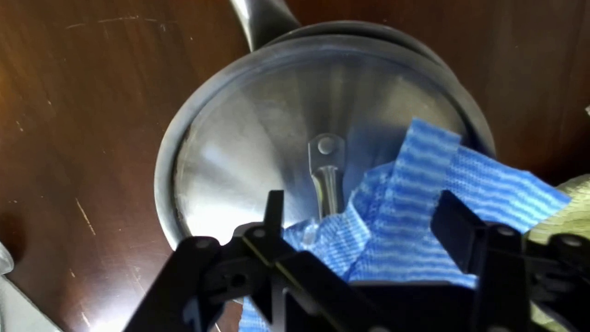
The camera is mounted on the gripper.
is the blue towel located at (405, 216) closer than 300 millimetres to the camera
Answer yes or no. Yes
Please give distance of the silver lid located at (257, 133) from the lid handle located at (328, 180). Tell me briefly. It comes to 43 millimetres.
The blue towel located at (405, 216) is how far from the spot at pixel (322, 297)? Tell me briefly. Roughly 88 millimetres in a straight line.
Which has the larger distance to the camera, the spot at pixel (134, 130) or the spot at pixel (309, 209)? Tell me briefly. The spot at pixel (134, 130), by depth.
Under 100 millimetres from the camera, the spot at pixel (126, 172)? Answer yes or no. No
In this picture, how far from the camera is the silver lid located at (257, 133)? Tell me briefly. It's roughly 173 millimetres from the lens.
